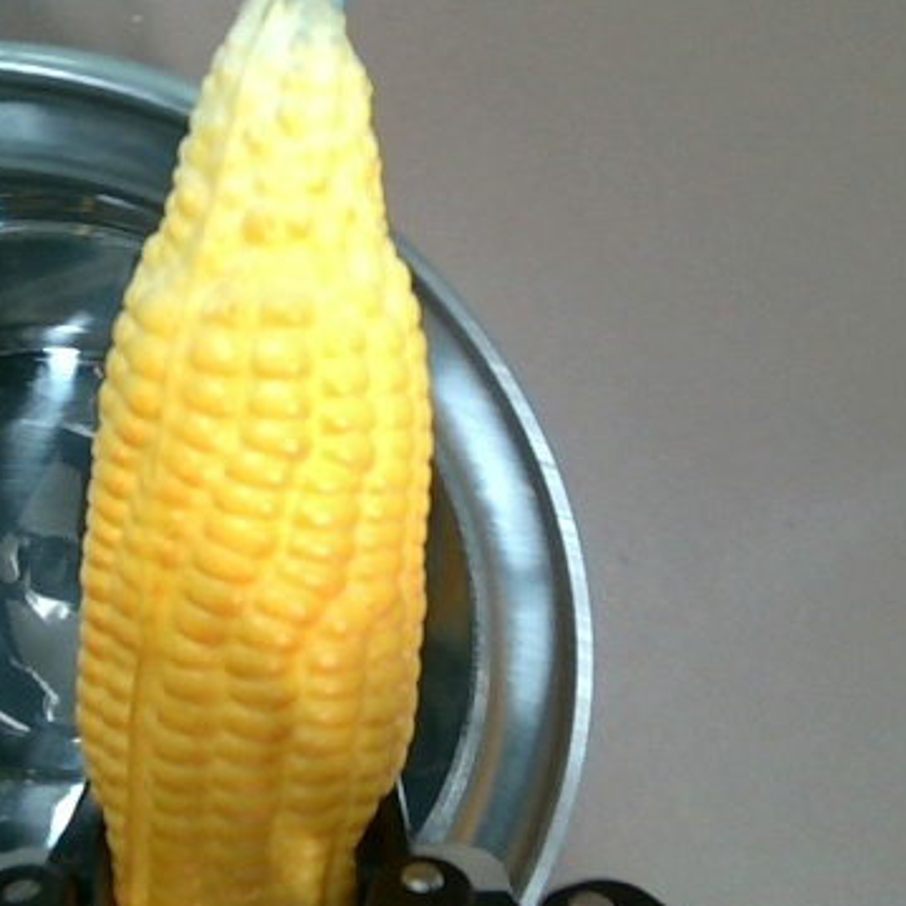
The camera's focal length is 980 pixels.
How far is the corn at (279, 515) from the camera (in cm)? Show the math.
True span ≈ 4.1 cm
Edges: (89, 507), (427, 522)
Span in the image = sqrt((427 - 89)^2 + (522 - 507)^2) = 338 px
Depth = focal length * true span / span in the image = 980 * 4.1 / 338 = 11.9 cm
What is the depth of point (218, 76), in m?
0.112
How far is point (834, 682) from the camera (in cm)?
36.0
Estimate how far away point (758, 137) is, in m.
0.320
